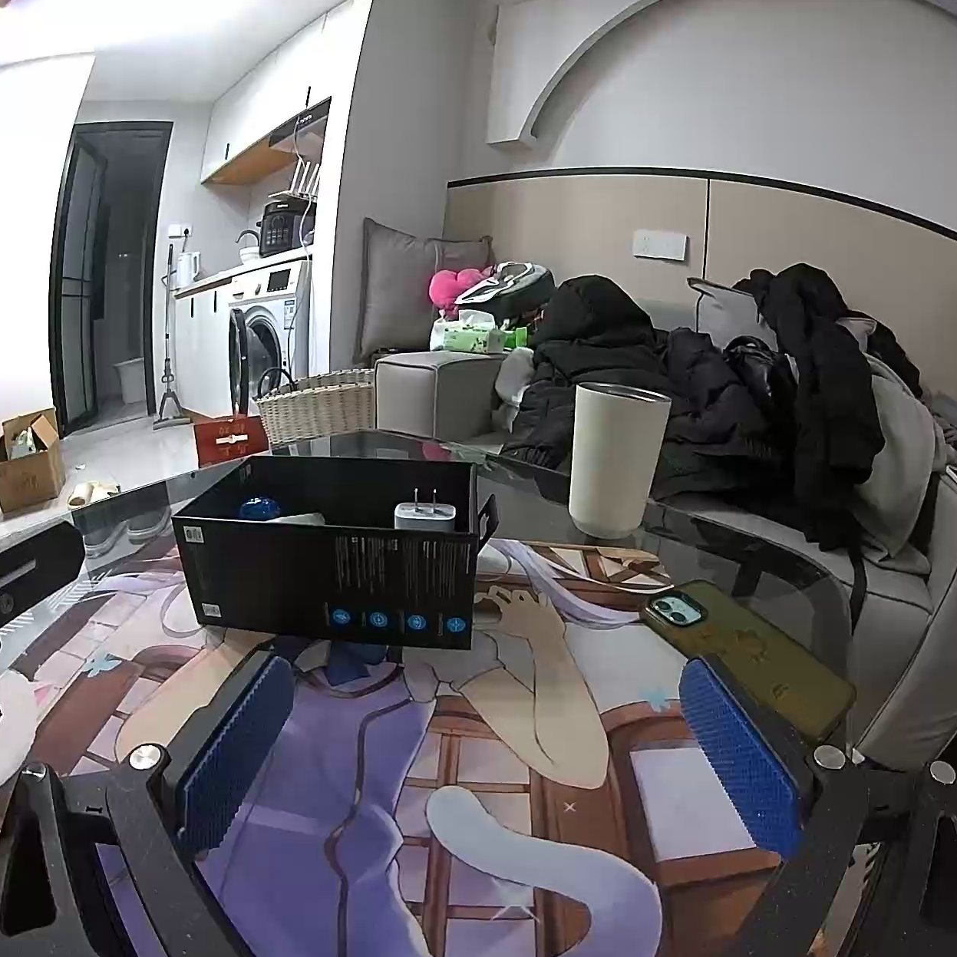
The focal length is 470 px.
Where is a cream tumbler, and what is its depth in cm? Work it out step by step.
Pixel: (615, 460)
Opposite edges: (571, 460), (656, 465)
Size in pixels = sqrt((656 - 571)^2 + (465 - 460)^2) = 85 px
True size: about 7.7 cm
Depth = focal length * true size / size in pixels = 470 * 7.7 / 85 = 42.6 cm
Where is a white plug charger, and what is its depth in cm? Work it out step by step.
Pixel: (424, 509)
Opposite edges: (395, 508), (456, 512)
Size in pixels = sqrt((456 - 395)^2 + (512 - 508)^2) = 61 px
True size: about 4.4 cm
Depth = focal length * true size / size in pixels = 470 * 4.4 / 61 = 33.9 cm
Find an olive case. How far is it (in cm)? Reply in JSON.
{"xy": [746, 651], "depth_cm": 26.1}
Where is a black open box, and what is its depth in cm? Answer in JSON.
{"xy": [335, 563], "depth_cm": 24.3}
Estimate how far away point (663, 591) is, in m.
0.320
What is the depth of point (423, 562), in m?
0.246
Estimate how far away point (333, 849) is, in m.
0.146
